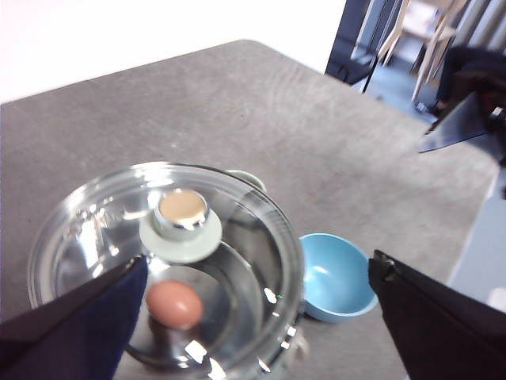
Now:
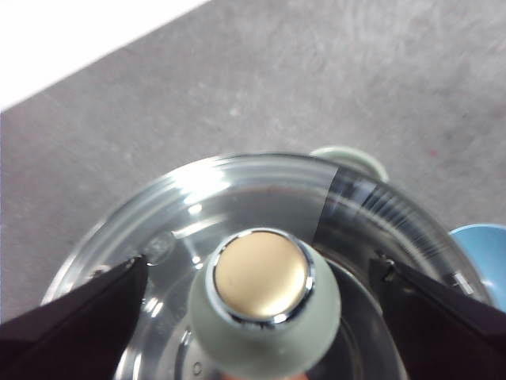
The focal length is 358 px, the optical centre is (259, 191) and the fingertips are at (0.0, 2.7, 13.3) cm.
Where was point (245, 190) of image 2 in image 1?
[180, 186]
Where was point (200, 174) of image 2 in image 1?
[151, 172]
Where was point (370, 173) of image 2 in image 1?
[254, 185]
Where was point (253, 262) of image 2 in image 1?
[180, 204]
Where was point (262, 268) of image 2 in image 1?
[184, 207]
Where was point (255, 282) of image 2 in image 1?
[180, 211]
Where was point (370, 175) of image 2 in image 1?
[253, 185]
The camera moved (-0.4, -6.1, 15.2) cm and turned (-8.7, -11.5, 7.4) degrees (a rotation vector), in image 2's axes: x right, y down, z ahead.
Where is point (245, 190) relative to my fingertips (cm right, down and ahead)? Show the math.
In image 1: (180, 186)
Lens distortion: small
With the camera's turn undone = (180, 186) rotated by (8.7, 11.5, -7.4) degrees = (249, 137)
Shift in y = 137 - 190 = -53 px
Pixels from centre = 137 - 191 = -54 px
Depth = (focal length · move down - pixels from centre · move ahead) / shift = (358 · (-6.1) - (-54) · 15.2) / (-53) = (-2183.8 - (-820.8)) / (-53) = -1363 / (-53) = 25.7 cm
Right of the camera = (x - centre x) · depth / focal length = (245 - 259) · 25.7 / 358 = -1.0 cm
Down from the camera = (y - centre y) · depth / focal length = (190 - 191) · 25.7 / 358 = -0.1 cm
From the fingertips = (right, down, depth) - fingertips = (-1.0, -0.1, 25.7) - (0.0, 2.7, 13.3) = (-1.0, -2.8, 12.4) cm
Is that point where the fingertips would close? no
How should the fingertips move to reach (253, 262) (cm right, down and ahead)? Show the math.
In image 1: (180, 204)
Lens distortion: small
With the camera's turn undone = (180, 204) rotated by (8.7, 11.5, -7.4) degrees = (252, 155)
Shift in y = 155 - 262 = -107 px
Pixels from centre = 155 - 191 = -36 px
Depth = (focal length · move down - pixels from centre · move ahead) / shift = (358 · (-6.1) - (-36) · 15.2) / (-107) = (-2183.8 - (-547.2)) / (-107) = -1636.6 / (-107) = 15.3 cm
Right of the camera = (x - centre x) · depth / focal length = (253 - 259) · 15.3 / 358 = -0.3 cm
Down from the camera = (y - centre y) · depth / focal length = (262 - 191) · 15.3 / 358 = 3.0 cm
From the fingertips = (right, down, depth) - fingertips = (-0.3, 3.0, 15.3) - (0.0, 2.7, 13.3) = (-0.3, 0.3, 2.0) cm
Is that point where the fingertips would close? no
